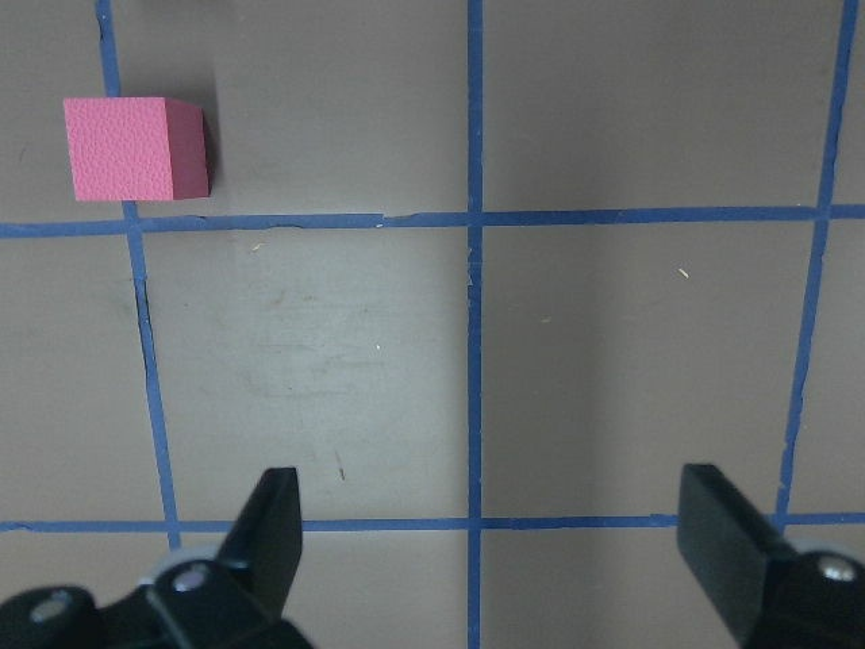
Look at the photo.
What's the left-right, up-down, front-back correction to get the jaws on the pinkish-red block near (x=137, y=148)? Give it in m. -> left: 0.196, then up: 0.095, then forward: 0.231
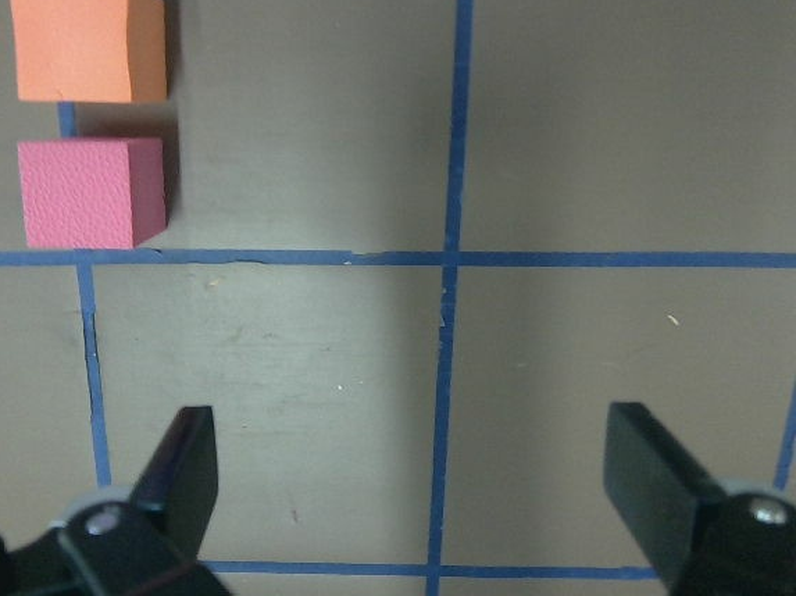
What's the left-right, up-down, front-back correction to get the jaws on the pinkish-red block near (x=90, y=189)? Give it in m. -> left: 0.163, then up: 0.036, then forward: 0.201
